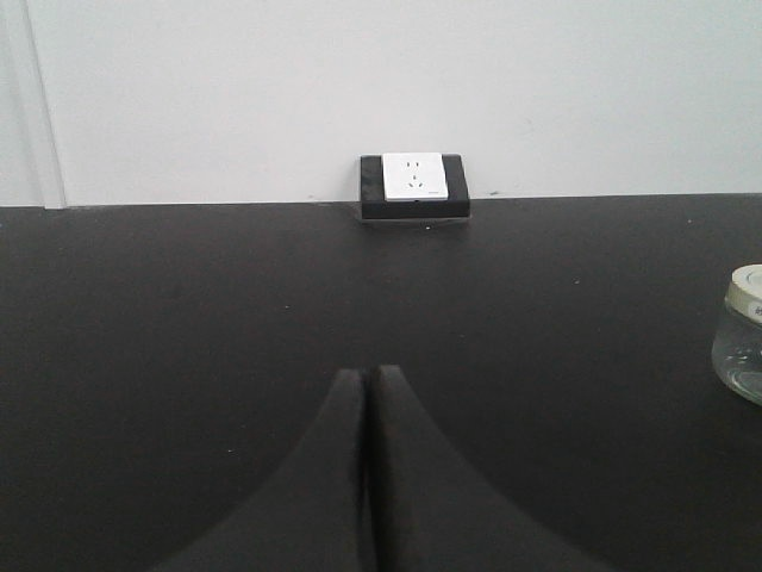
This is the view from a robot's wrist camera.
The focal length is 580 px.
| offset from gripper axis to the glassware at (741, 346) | 26 centimeters to the right, 13 centimeters down |
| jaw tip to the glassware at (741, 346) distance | 38 centimeters |
